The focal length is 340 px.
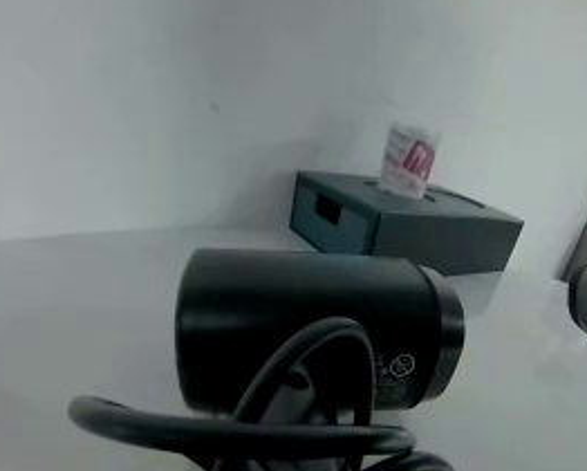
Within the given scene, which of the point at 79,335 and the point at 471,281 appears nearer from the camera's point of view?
the point at 79,335

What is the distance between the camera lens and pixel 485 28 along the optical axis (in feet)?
1.427

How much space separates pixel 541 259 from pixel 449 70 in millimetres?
604

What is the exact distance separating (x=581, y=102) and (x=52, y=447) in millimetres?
959

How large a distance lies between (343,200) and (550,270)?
33.75 inches

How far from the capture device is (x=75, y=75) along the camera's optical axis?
0.881 feet

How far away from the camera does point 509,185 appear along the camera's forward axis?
0.586 metres

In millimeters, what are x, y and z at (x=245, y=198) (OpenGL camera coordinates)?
(-53, 42, -381)

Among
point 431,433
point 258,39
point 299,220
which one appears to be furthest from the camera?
point 299,220

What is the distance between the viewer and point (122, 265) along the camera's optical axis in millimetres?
267

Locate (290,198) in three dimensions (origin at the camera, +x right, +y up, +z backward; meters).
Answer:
(-0.004, 0.044, -0.404)

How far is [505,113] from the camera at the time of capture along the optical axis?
0.511 meters

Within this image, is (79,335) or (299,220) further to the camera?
(299,220)

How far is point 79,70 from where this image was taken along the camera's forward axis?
0.882 ft

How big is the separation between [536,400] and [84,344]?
29.8 cm

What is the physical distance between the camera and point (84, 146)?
0.956 ft

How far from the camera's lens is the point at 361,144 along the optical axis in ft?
1.383

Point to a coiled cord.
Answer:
(247,422)
